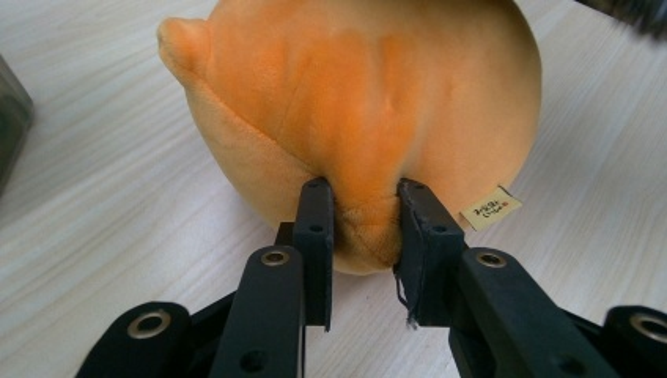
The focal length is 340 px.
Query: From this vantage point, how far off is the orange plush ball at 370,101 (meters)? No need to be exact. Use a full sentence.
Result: The estimated depth of the orange plush ball at 370,101 from the camera is 0.10 m.
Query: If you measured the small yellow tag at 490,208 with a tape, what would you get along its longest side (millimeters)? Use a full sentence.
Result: At its longest, the small yellow tag at 490,208 measures roughly 17 mm.
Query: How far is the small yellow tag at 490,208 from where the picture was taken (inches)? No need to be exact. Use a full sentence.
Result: The range from the camera to the small yellow tag at 490,208 is 5 in.
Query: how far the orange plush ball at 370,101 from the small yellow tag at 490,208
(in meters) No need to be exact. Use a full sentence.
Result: The estimated distance from the small yellow tag at 490,208 to the orange plush ball at 370,101 is 0.05 m.
